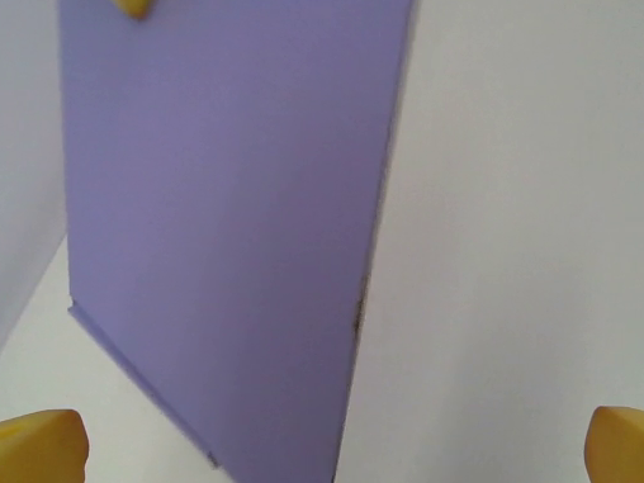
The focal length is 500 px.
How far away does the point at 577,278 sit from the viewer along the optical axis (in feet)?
0.740

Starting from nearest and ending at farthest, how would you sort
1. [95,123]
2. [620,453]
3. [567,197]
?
[620,453], [95,123], [567,197]

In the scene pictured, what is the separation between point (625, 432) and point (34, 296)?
487 mm

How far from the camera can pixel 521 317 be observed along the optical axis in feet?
0.763

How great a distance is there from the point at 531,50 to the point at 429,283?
0.518 feet

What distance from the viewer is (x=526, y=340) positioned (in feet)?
0.744

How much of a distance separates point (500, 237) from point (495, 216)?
14mm

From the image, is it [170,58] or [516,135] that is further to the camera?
[516,135]

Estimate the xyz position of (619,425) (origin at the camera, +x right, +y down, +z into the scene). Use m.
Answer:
(0.050, 0.031, 0.083)

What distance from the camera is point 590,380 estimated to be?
203 mm

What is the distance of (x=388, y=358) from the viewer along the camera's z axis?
25.9 centimetres

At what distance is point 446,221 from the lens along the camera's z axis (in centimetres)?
28.0

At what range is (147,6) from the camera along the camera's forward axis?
119 mm

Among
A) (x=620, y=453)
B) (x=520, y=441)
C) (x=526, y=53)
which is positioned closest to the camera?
(x=620, y=453)

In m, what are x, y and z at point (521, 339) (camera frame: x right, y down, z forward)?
(0.092, 0.045, 0.228)

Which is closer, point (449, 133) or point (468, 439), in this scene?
point (468, 439)

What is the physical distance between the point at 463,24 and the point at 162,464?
0.348 metres

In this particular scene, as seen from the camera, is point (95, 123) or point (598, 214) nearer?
point (95, 123)

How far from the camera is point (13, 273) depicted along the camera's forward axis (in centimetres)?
47.8

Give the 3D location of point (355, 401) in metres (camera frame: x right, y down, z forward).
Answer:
(0.017, 0.083, 0.257)

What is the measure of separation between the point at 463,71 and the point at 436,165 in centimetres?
7.4

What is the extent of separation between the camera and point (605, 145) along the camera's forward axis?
24.8cm
